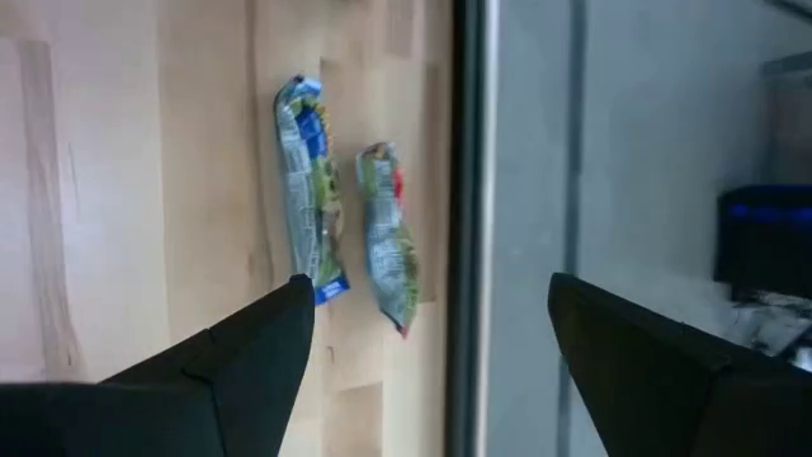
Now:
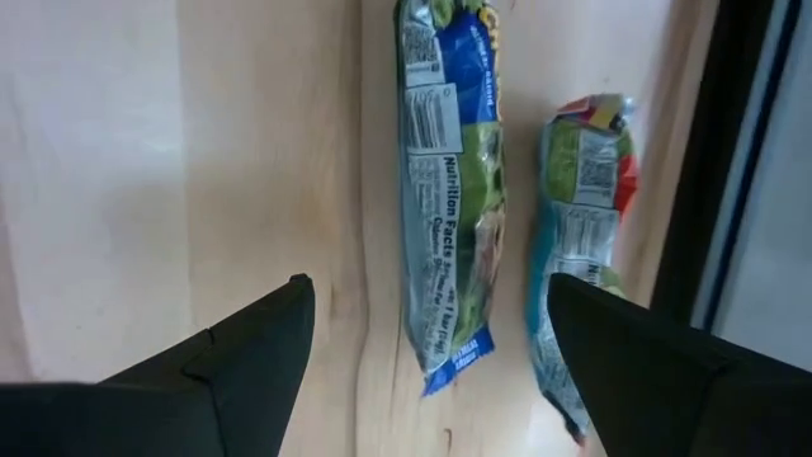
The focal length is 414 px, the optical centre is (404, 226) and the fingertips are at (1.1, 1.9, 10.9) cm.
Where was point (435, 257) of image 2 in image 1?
[305, 228]
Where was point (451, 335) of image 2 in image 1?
[317, 269]
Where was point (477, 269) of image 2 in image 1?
[327, 232]
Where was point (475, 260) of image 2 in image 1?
[325, 227]
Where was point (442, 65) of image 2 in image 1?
[298, 132]
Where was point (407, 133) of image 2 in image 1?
[284, 164]
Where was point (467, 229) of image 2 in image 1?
[318, 211]
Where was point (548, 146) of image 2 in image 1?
[360, 168]
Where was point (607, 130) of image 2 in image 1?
[383, 159]
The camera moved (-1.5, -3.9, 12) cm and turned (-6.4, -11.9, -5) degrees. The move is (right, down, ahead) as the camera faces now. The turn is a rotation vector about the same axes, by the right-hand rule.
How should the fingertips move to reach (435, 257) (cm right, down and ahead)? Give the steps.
Same point in image 1: (305, 228)
Lens distortion: small
Corrected for the turn = (305, 228) rotated by (6.4, 11.9, 5) degrees = (395, 177)
Disparity in y = 177 - 257 = -80 px
Pixels from centre = 177 - 226 = -49 px
Depth = (focal length * move down - pixels from centre * move ahead) / disparity = (414 * (-3.9) - (-49) * 12) / (-80) = (-1614.6 - (-588)) / (-80) = -1026.6 / (-80) = 12.8 cm
Right of the camera = (x - centre x) * depth / focal length = (435 - 404) * 12.8 / 414 = 1.0 cm
Down from the camera = (y - centre y) * depth / focal length = (257 - 226) * 12.8 / 414 = 1.0 cm
Offset = (right, down, depth) - fingertips = (1.0, 1.0, 12.8) - (1.1, 1.9, 10.9) = (-0.1, -0.9, 1.9) cm
Between the fingers? no
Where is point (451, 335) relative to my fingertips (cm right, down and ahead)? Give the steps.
Same point in image 1: (317, 269)
Lens distortion: small
Corrected for the turn = (317, 269) rotated by (6.4, 11.9, 5) degrees = (403, 218)
Disparity in y = 218 - 335 = -117 px
Pixels from centre = 218 - 226 = -8 px
Depth = (focal length * move down - pixels from centre * move ahead) / disparity = (414 * (-3.9) - (-8) * 12) / (-117) = (-1614.6 - (-96)) / (-117) = -1518.6 / (-117) = 13.0 cm
Right of the camera = (x - centre x) * depth / focal length = (451 - 404) * 13.0 / 414 = 1.5 cm
Down from the camera = (y - centre y) * depth / focal length = (335 - 226) * 13.0 / 414 = 3.4 cm
Offset = (right, down, depth) - fingertips = (1.5, 3.4, 13.0) - (1.1, 1.9, 10.9) = (0.4, 1.5, 2.1) cm
Between the fingers? no
